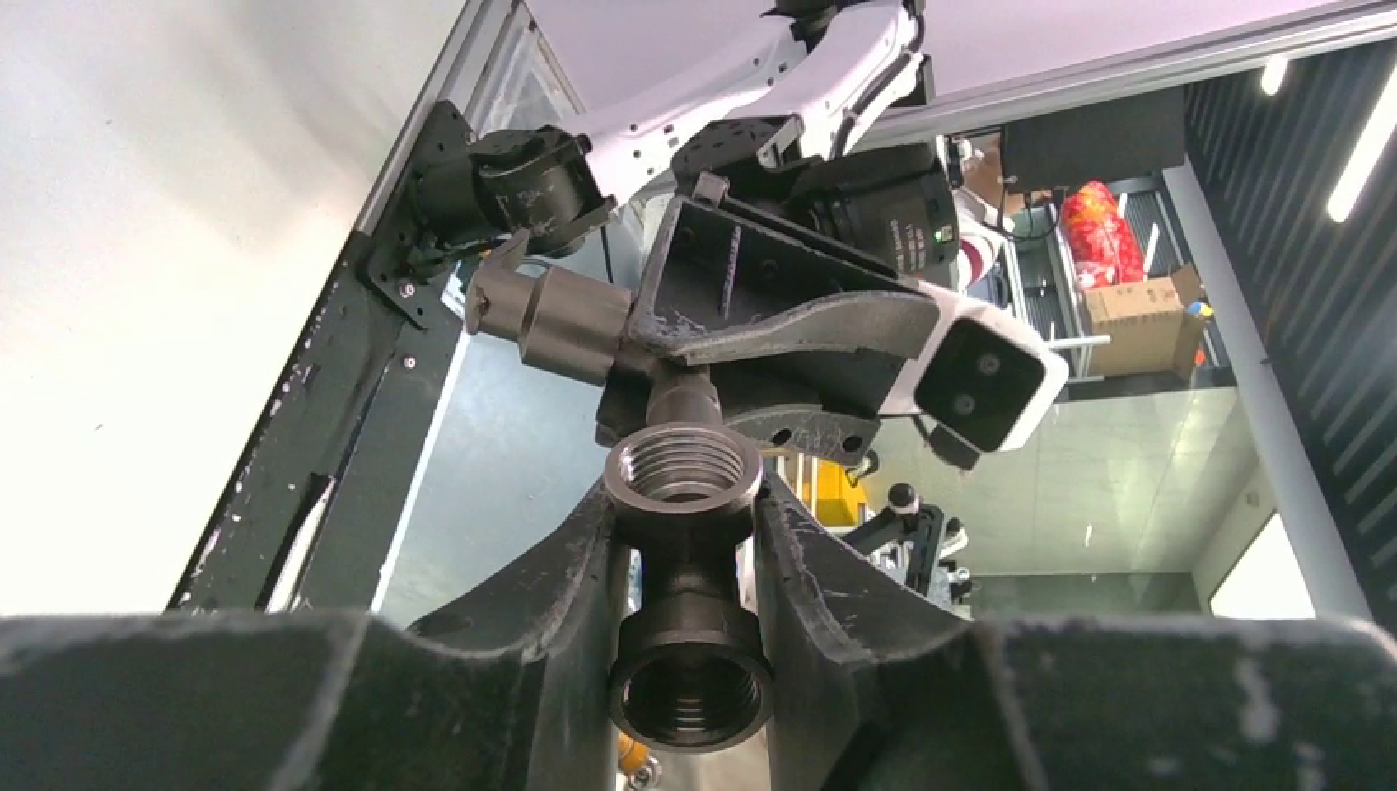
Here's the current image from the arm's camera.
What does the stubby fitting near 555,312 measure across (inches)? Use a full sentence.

The real width of the stubby fitting near 555,312 is roughly 1.1 in.

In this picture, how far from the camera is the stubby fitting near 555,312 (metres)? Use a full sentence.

The distance from the camera to the stubby fitting near 555,312 is 0.194 m.

